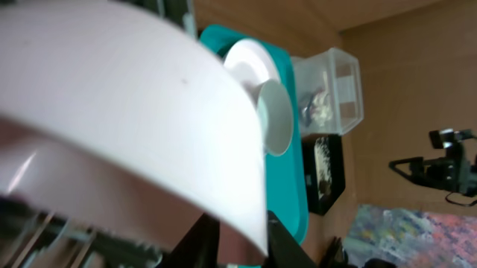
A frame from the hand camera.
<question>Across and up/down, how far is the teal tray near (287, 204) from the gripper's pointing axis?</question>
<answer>Right 10.1 centimetres and down 28.3 centimetres.</answer>
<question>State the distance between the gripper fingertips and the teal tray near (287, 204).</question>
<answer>44.1 centimetres.</answer>
